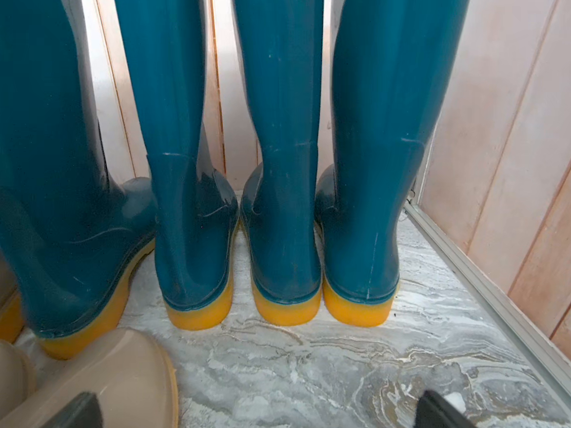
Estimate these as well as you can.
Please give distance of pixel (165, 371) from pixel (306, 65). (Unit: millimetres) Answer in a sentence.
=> They're about 189 millimeters apart.
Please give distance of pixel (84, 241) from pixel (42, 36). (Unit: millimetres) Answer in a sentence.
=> They're about 128 millimeters apart.
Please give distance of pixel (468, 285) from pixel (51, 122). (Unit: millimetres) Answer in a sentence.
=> They're about 363 millimeters apart.
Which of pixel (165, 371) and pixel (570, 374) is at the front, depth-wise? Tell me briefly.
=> Pixel (165, 371).
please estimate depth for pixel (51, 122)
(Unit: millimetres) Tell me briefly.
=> Approximately 185 millimeters.
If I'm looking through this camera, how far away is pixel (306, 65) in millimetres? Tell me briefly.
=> Roughly 164 millimeters.
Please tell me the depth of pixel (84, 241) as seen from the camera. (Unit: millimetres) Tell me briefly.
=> Estimated at 235 millimeters.
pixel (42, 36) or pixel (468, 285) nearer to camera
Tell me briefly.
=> Pixel (42, 36).
